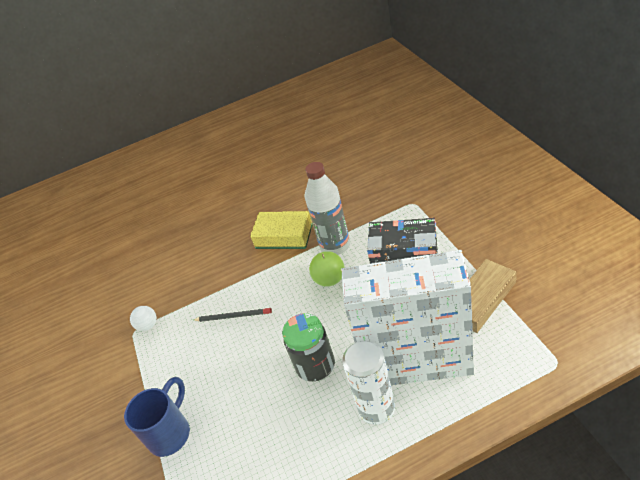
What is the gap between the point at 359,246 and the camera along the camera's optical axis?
106.9cm

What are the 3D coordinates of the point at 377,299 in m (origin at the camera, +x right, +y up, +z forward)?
(0.070, -0.073, 0.722)

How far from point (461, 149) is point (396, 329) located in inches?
22.17

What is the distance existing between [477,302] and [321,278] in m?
0.254

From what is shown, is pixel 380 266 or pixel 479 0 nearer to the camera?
pixel 380 266

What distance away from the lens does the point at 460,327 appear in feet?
2.509

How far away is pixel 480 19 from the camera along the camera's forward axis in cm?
116.3

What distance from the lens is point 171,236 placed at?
1.196 metres

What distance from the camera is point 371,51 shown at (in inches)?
61.27

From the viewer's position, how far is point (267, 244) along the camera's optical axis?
43.41 inches

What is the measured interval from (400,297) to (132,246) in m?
0.680

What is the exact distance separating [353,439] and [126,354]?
0.427m

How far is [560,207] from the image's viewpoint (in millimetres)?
1037

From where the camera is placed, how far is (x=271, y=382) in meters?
0.906

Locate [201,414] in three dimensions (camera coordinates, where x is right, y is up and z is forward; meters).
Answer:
(-0.179, -0.263, 0.892)

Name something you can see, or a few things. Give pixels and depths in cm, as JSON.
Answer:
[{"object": "bottle", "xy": [326, 210], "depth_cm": 98.9}, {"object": "box", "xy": [414, 315], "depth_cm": 74.5}]

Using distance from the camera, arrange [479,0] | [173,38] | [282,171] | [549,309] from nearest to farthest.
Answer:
[549,309], [479,0], [282,171], [173,38]

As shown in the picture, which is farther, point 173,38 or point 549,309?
point 173,38
